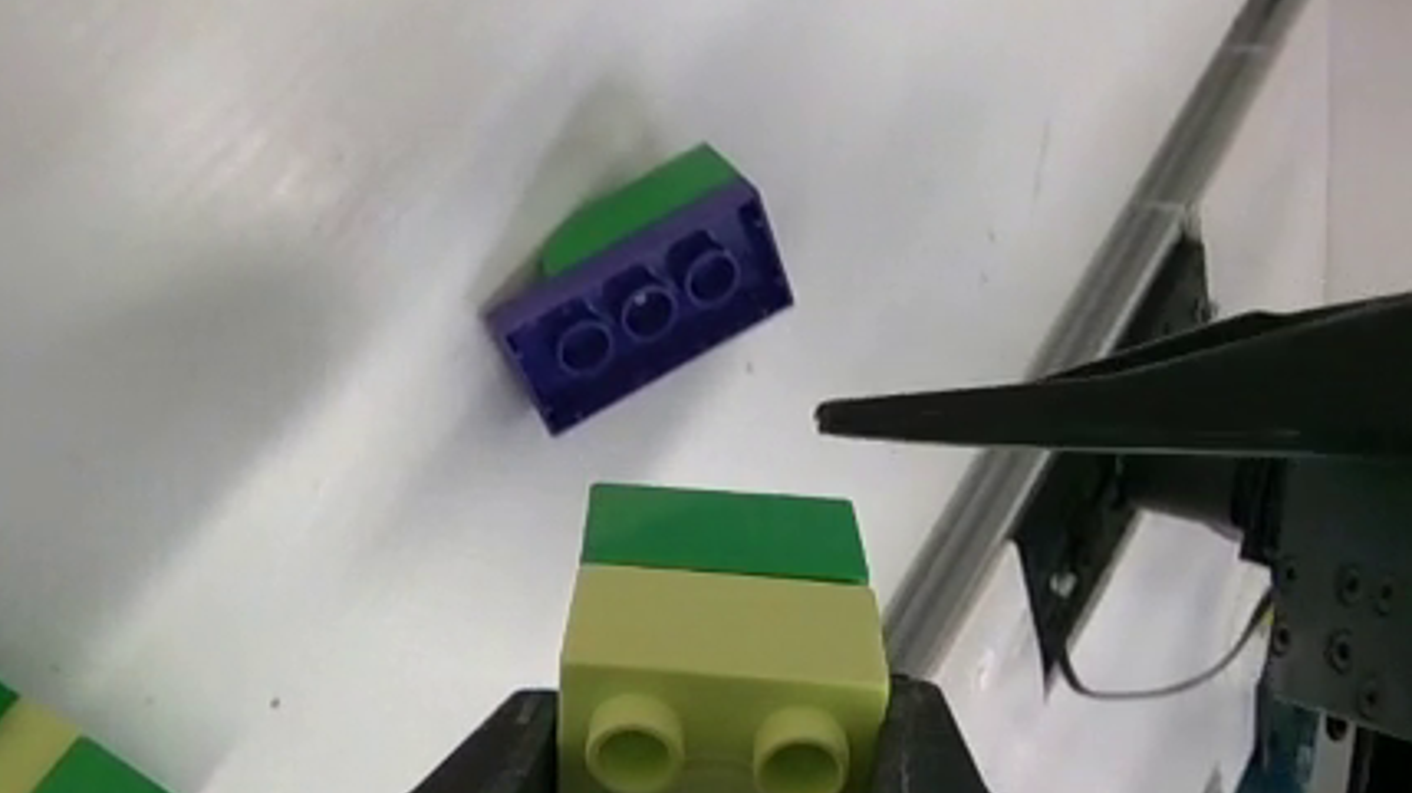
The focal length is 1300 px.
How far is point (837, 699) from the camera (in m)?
0.123
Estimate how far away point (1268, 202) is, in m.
0.685
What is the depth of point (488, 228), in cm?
27.1
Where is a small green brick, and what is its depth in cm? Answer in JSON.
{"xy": [699, 169], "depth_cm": 28.6}
